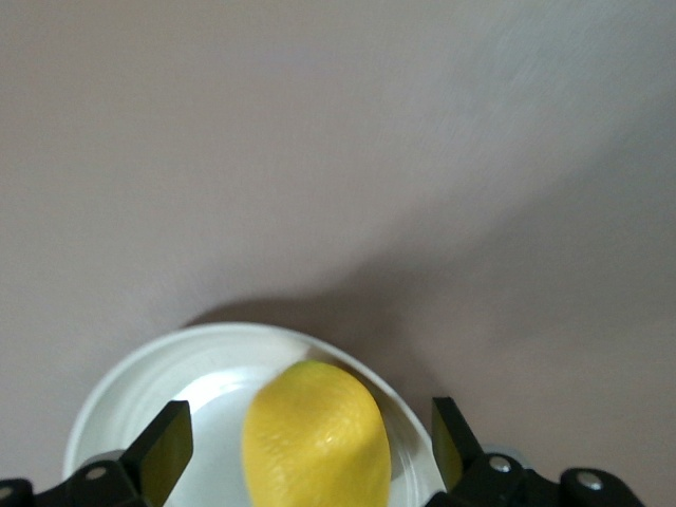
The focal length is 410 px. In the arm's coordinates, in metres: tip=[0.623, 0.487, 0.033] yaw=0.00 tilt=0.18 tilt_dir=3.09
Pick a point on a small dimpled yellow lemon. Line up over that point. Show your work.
Small dimpled yellow lemon: pixel (314, 434)
Where the gripper would land: (313, 403)
Gap right in the image ~ 0.005 m
Gap up in the image ~ -0.002 m
Image right, in the arm's axes = (cos(yaw), sin(yaw)) = (cos(0.00), sin(0.00)) = (1.000, 0.000)
Image up, in the arm's axes = (-sin(yaw), cos(yaw)) = (0.000, 1.000)
Move = gap right * image right + gap up * image up = 0.005 * (1.000, 0.000) + (-0.002) * (0.000, 1.000) = (0.005, -0.002) m
Goal = tip + move = (0.623, 0.487) + (0.005, -0.002) = (0.628, 0.485) m
Distance to move = sqrt(0.005**2 + (-0.002)**2) = 0.005 m
Lined up before moving (within 0.02 m)? 0.005 < 0.02, so yes
